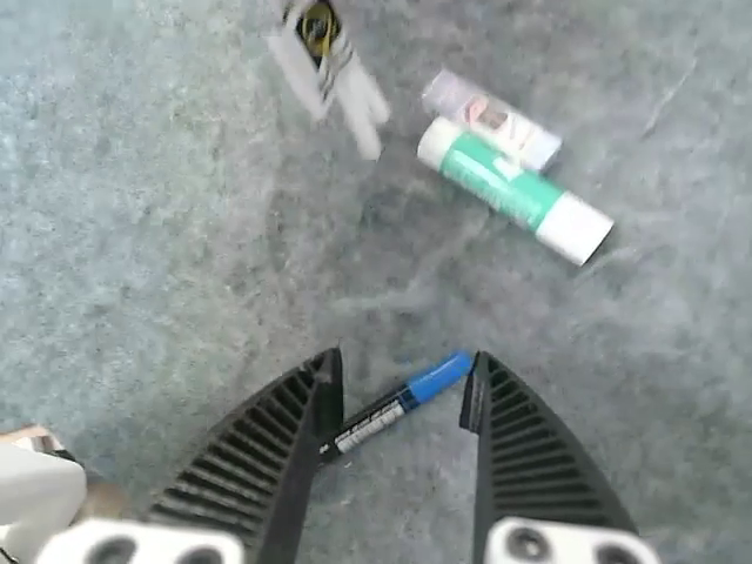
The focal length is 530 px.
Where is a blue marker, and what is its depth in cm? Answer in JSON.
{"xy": [427, 384], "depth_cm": 20.7}
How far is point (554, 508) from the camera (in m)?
0.08
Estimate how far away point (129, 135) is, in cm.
26.6
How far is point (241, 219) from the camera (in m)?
0.24
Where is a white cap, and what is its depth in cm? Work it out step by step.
Pixel: (572, 228)
Edge pixels: (549, 212), (598, 244)
Size in pixels = sqrt((598 - 549)**2 + (244 - 212)**2) = 59 px
Physical size ~ 2.2 cm
Depth = focal length * physical size / size in pixels = 530 * 2.2 / 59 = 19.8 cm
